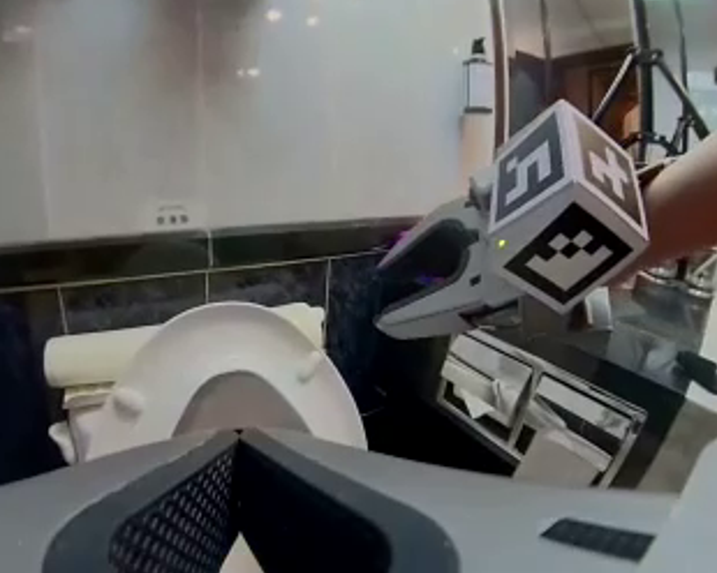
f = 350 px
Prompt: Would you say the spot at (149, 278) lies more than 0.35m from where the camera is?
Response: yes

